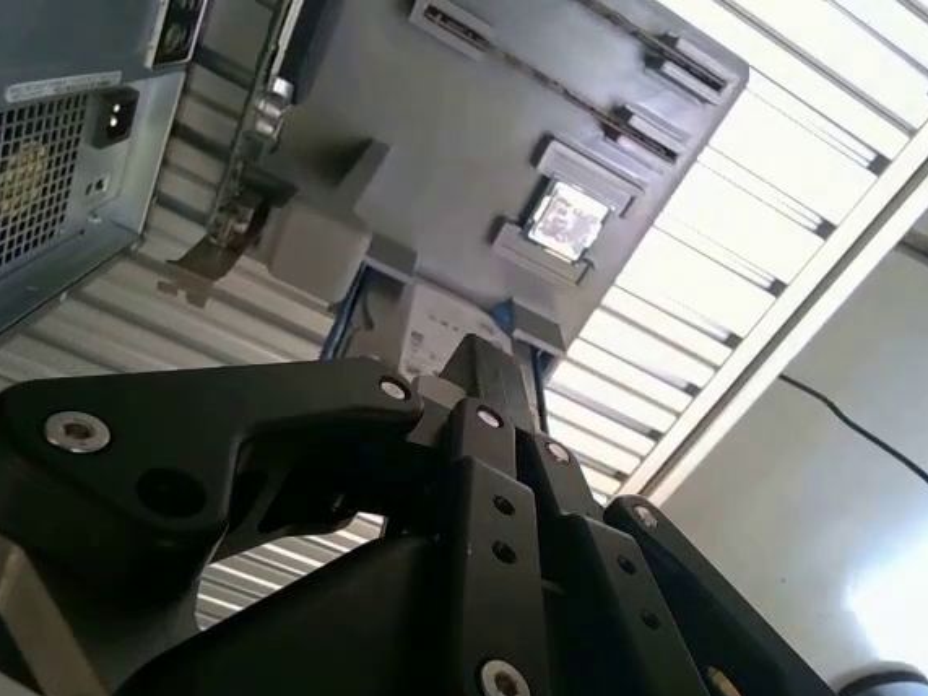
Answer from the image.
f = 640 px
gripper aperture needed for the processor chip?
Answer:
3.5cm
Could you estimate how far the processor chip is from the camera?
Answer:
33.3cm
